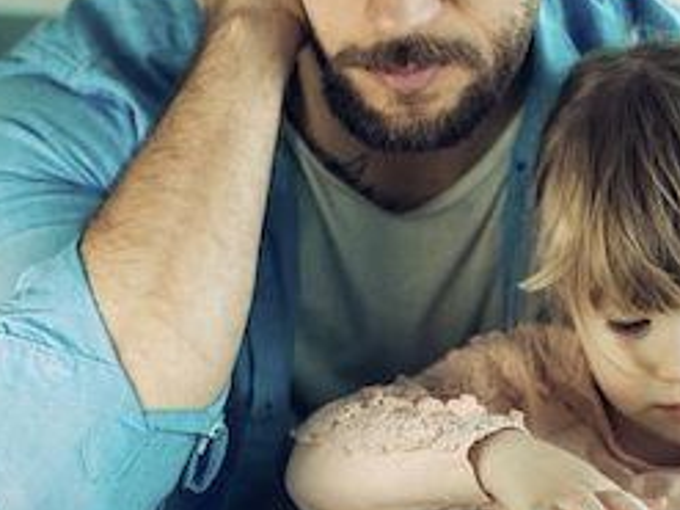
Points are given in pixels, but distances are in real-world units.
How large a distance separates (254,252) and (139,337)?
0.11 meters

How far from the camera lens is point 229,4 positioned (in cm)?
176

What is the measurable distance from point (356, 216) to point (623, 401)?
328 mm

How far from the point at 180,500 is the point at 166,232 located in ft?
0.78

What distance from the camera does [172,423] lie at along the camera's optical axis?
1537mm

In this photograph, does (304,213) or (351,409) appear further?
(304,213)

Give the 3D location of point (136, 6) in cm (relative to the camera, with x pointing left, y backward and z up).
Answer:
(15, -185, 18)

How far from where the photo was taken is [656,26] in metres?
1.93

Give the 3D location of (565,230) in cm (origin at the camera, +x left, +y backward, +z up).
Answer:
(-14, -162, 2)

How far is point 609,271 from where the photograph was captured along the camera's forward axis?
158 centimetres

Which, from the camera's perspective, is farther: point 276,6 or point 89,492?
point 276,6

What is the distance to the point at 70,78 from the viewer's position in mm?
1739

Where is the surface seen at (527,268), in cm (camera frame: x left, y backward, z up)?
(-13, -183, -1)

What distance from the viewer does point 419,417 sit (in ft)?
5.07

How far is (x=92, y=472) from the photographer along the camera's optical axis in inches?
57.4

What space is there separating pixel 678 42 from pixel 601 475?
385 mm

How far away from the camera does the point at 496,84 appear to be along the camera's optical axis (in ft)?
6.01

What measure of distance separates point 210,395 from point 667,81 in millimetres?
360

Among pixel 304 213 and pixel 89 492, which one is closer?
pixel 89 492

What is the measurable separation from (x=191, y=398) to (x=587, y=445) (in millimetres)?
260

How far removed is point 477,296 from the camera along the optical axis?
187cm
